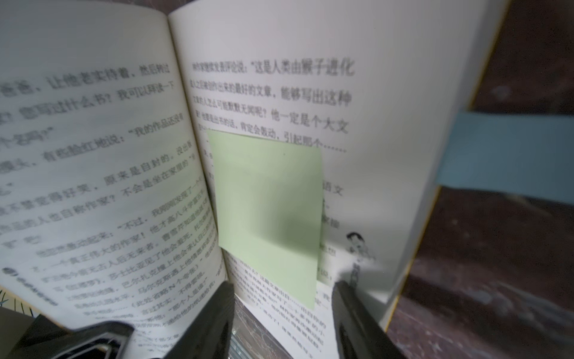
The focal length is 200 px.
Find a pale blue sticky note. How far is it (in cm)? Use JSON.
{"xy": [511, 153], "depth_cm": 5.1}
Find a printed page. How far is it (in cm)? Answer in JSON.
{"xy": [108, 233], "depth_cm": 10.0}
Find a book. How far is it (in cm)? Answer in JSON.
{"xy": [353, 79], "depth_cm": 5.9}
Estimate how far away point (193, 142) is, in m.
0.125
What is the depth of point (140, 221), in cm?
10.7
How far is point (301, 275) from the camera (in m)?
0.107
